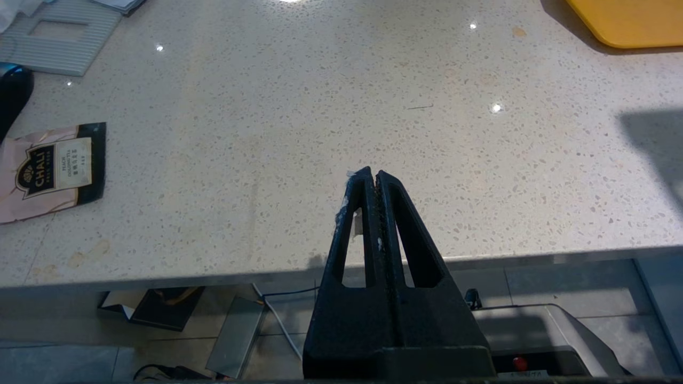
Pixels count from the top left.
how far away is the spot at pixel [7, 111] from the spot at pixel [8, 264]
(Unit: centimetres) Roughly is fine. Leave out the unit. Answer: 18
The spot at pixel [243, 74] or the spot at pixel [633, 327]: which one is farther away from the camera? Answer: spot at pixel [633, 327]
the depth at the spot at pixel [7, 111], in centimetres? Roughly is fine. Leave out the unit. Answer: 36
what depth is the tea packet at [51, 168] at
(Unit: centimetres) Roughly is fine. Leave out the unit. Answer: 33
